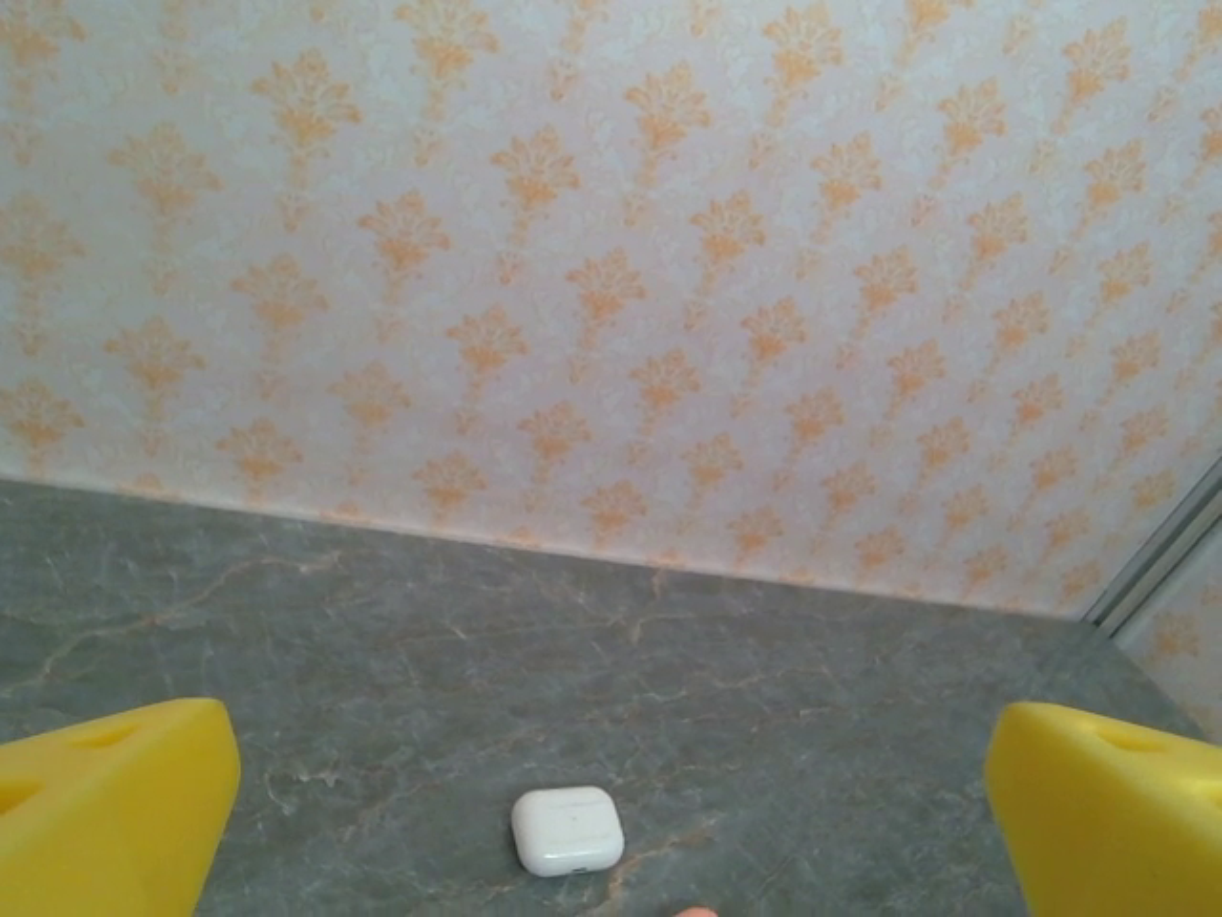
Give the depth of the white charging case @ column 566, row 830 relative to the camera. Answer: About 39.6 cm
